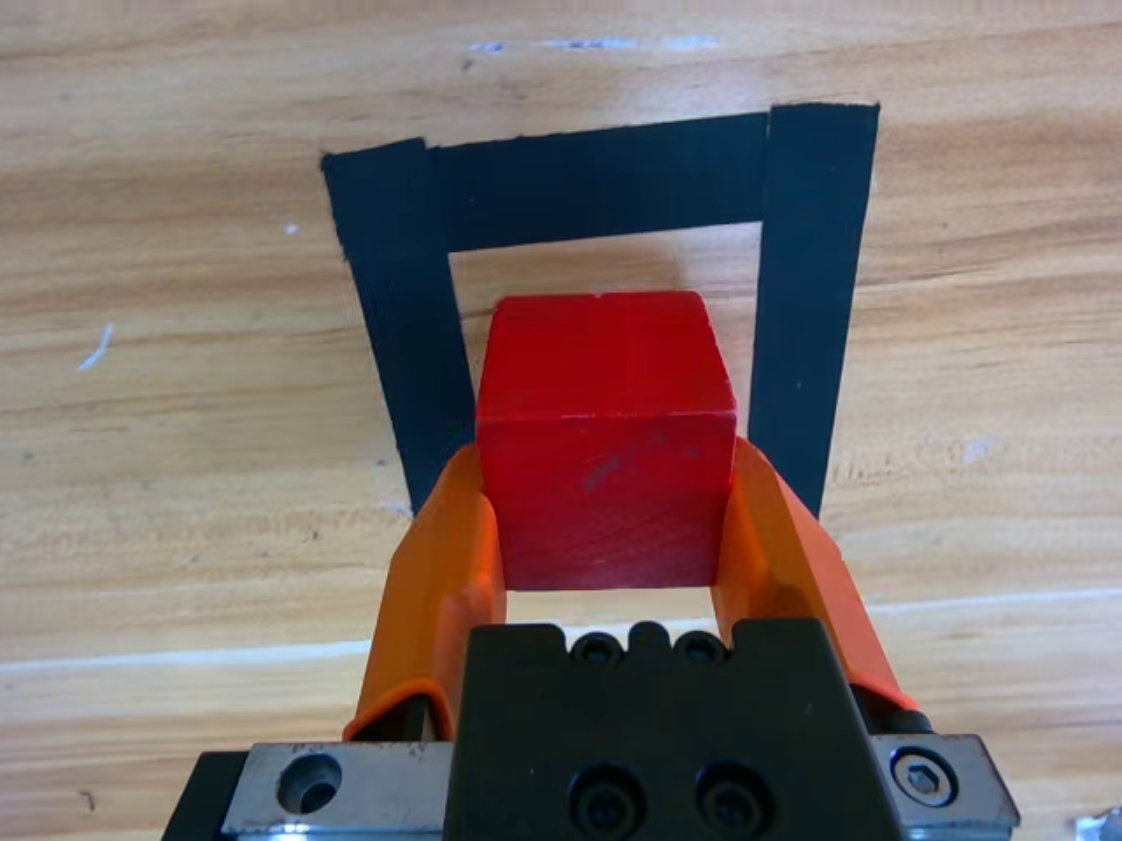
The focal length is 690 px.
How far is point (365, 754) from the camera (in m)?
0.073
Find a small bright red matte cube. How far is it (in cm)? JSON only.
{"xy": [605, 433], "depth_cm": 10.4}
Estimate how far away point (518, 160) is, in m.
0.128
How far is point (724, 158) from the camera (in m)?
0.128
